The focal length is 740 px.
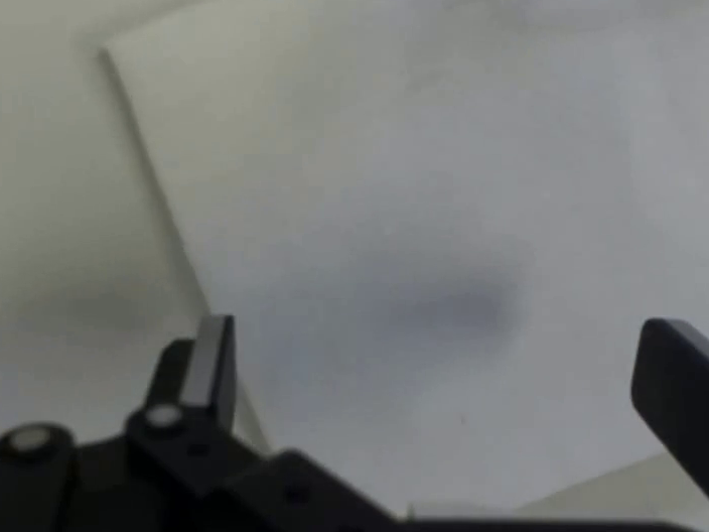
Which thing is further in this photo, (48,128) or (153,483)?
(48,128)

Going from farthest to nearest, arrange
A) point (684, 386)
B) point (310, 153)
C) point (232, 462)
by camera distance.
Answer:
1. point (310, 153)
2. point (684, 386)
3. point (232, 462)

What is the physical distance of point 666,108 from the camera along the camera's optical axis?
18.6 centimetres

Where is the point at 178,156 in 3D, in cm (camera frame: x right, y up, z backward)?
(-4.2, 2.6, -17.1)

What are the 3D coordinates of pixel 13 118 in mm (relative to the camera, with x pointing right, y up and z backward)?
(-79, 34, -165)

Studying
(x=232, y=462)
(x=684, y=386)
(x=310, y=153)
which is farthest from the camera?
(x=310, y=153)

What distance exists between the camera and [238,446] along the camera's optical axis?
109 mm

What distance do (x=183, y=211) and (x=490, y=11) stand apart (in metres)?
0.086

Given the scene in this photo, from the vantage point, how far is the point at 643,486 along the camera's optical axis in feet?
0.675

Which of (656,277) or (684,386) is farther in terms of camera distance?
(656,277)

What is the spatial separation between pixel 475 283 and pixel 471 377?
2.4 centimetres

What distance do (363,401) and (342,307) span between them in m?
0.025

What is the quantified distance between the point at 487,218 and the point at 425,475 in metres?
0.068

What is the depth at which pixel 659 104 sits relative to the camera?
7.31 inches

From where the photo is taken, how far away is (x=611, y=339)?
0.195 m

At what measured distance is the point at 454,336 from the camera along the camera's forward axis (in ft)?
0.619

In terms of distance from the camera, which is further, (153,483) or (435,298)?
(435,298)

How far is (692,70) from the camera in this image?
0.608 feet

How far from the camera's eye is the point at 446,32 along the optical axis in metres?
0.175

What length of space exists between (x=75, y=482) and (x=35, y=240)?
87 millimetres

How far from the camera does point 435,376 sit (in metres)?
0.190

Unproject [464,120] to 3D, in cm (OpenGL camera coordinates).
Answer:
(2.6, 3.5, -18.0)

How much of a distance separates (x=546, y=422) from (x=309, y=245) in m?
0.077
